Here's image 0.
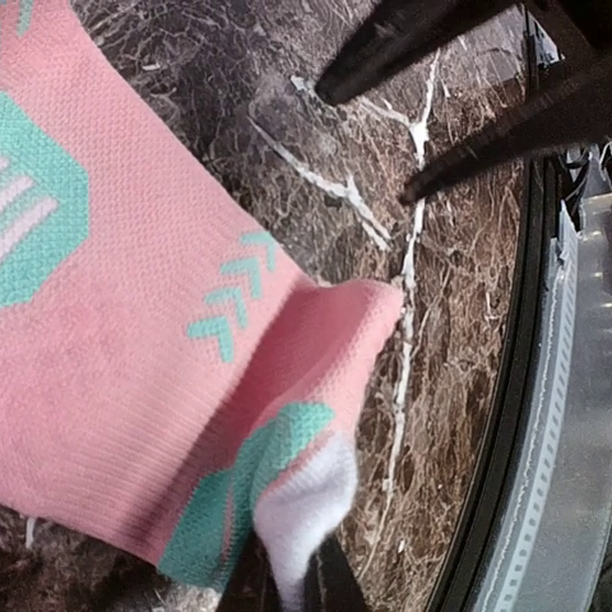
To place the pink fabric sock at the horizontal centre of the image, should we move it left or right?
right
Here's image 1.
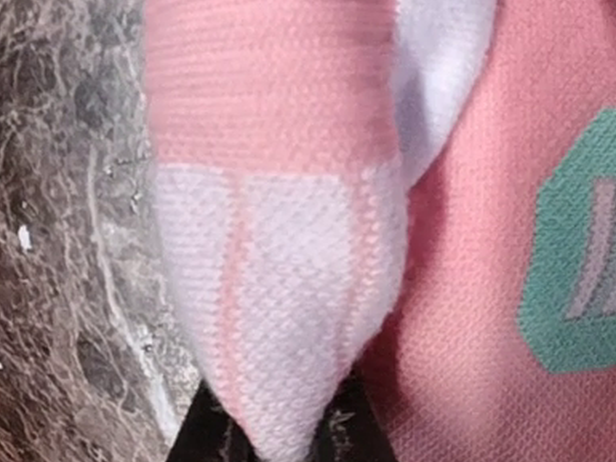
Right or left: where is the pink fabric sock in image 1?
right
